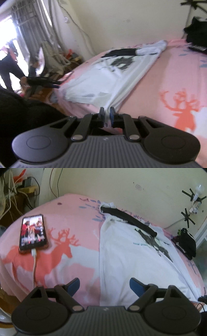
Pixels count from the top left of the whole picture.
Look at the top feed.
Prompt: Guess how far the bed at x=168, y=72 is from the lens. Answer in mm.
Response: 218 mm

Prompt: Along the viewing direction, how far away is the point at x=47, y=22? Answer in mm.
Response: 1020 mm

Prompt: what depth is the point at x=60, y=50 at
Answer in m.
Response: 1.222 m

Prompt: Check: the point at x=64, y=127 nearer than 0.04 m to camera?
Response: no

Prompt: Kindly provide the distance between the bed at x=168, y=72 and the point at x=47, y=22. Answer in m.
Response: 1.623 m

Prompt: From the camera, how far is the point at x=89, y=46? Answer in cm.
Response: 103.1 cm

